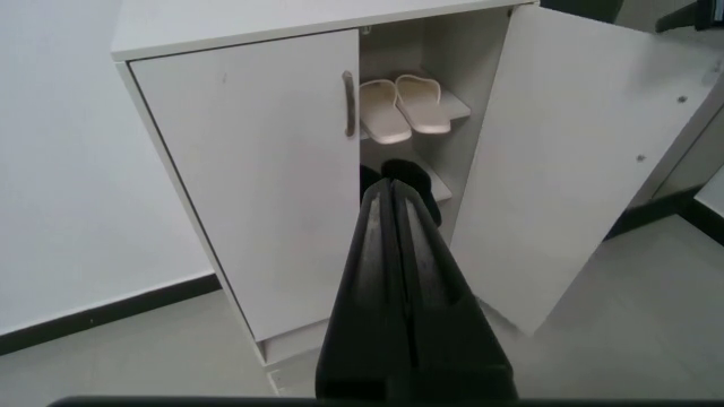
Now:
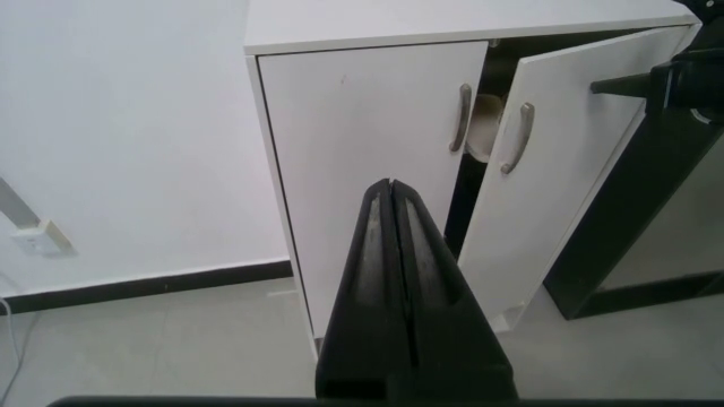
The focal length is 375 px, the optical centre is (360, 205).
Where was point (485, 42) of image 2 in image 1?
[356, 30]
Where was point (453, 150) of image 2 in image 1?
[348, 136]
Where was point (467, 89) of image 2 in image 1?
[349, 76]
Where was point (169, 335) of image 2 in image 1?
[102, 371]
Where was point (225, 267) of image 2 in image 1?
[156, 289]
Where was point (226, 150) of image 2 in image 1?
[134, 167]
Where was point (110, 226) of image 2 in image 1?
[13, 266]
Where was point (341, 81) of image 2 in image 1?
[222, 80]
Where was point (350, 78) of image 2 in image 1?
[230, 76]
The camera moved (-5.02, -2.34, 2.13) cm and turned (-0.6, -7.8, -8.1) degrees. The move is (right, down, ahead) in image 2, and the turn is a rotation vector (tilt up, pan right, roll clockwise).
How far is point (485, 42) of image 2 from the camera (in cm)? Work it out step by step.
Match in image 1: (356, 30)
Lens distortion: small
Corrected for the turn = (356, 30) rotated by (0.6, 7.8, 8.1) degrees = (433, 28)
Shift in x = 433 − 485 = -52 px
Pixels from centre = 433 − 360 = 73 px
Depth = (focal length × move right − pixels from centre × move ahead) ÷ shift = (375 × (-5.02) − 73 × 2.13) ÷ (-52) = (-1882.5 − 155.49) ÷ (-52) = -2037.99 ÷ (-52) = 39.2 cm
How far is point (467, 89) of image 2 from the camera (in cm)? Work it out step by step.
Match in image 1: (349, 76)
Lens distortion: small
Corrected for the turn = (349, 76) rotated by (0.6, 7.8, 8.1) degrees = (419, 74)
Shift in x = 419 − 467 = -48 px
Pixels from centre = 419 − 360 = 59 px
Depth = (focal length × move right − pixels from centre × move ahead) ÷ shift = (375 × (-5.02) − 59 × 2.13) ÷ (-48) = (-1882.5 − 125.67) ÷ (-48) = -2008.17 ÷ (-48) = 41.8 cm
